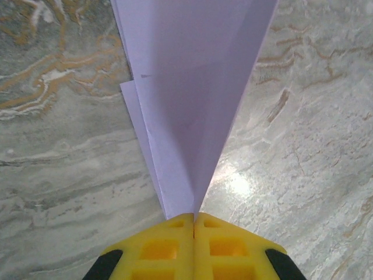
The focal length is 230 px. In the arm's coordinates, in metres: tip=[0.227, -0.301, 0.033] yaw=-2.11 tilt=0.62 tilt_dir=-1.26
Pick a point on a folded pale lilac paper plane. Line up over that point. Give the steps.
Folded pale lilac paper plane: pixel (192, 87)
Where the gripper would land: (175, 212)
Offset right in the image ~ 0.009 m
Offset up in the image ~ 0.061 m
Image right, in the arm's axes = (cos(yaw), sin(yaw)) = (cos(-2.11), sin(-2.11)) = (-0.513, -0.858)
Image up, in the arm's axes = (-sin(yaw), cos(yaw)) = (0.858, -0.513)
Move = offset right * image right + offset up * image up = 0.009 * (-0.513, -0.858) + 0.061 * (0.858, -0.513) = (0.048, -0.039) m
Goal = tip + move = (0.227, -0.301) + (0.048, -0.039) = (0.275, -0.340) m
Length of the move = sqrt(0.048**2 + (-0.039)**2) = 0.062 m
Lined up already (within 0.02 m)? 0.062 >= 0.02, so no
